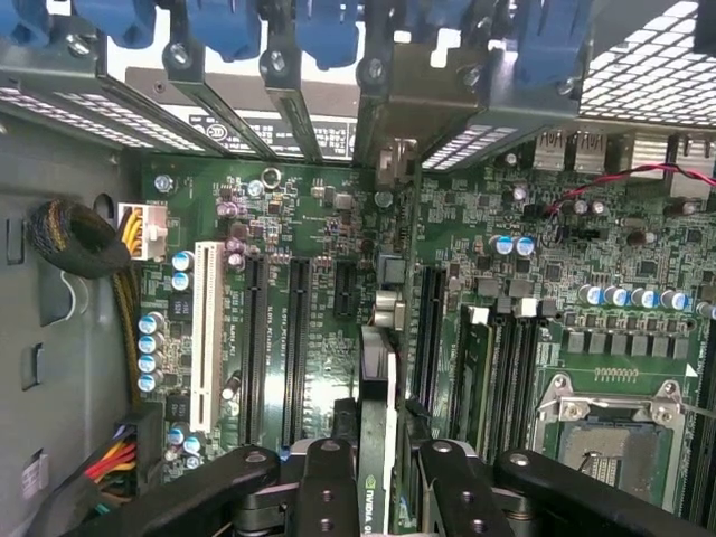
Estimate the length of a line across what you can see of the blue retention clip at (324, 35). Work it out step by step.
Physical size: about 1.2 cm
Edge pixels: (295, 35), (358, 35)
Apparent size = 358 - 295 = 63 px
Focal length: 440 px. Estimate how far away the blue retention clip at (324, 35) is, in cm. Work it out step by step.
Distance from the camera = focal length * physical size / apparent size = 440 * 1.2 / 63 = 8.4 cm
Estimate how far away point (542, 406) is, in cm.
21.4
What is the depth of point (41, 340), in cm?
15.1
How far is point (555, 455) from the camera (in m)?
0.217
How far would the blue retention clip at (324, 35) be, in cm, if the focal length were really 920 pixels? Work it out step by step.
Distance from the camera = focal length * physical size / apparent size = 920 * 1.2 / 63 = 17.5 cm
